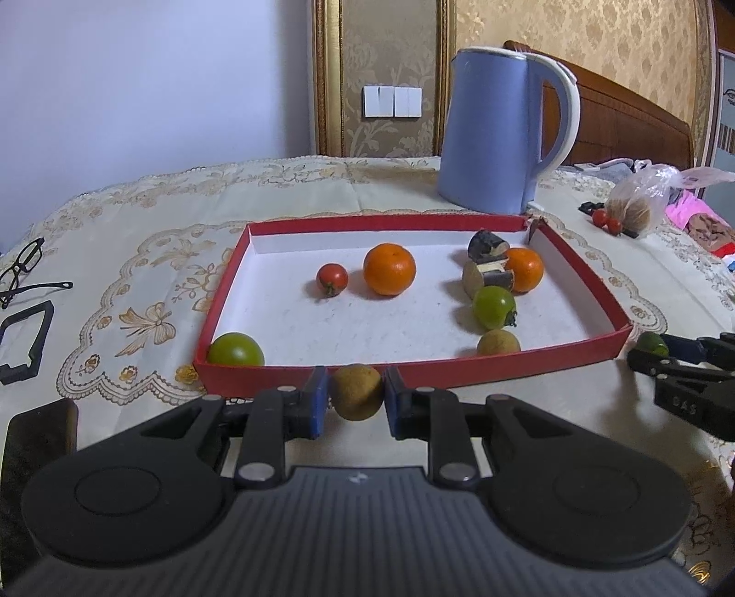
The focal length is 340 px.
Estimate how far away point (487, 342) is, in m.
0.210
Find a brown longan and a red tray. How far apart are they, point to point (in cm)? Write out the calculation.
Brown longan: pixel (357, 391), depth ≈ 13.3 cm
Red tray: pixel (413, 367), depth ≈ 18.6 cm
Difference across the image ≈ 3.1 cm
Depth difference = 18.6 − 13.3 = 5.3 cm
Distance = √(difference across the image² + depth difference²) = √(3.1² + 5.3²) = 6.1 cm
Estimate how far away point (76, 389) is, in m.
0.191
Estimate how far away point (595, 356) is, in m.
0.206
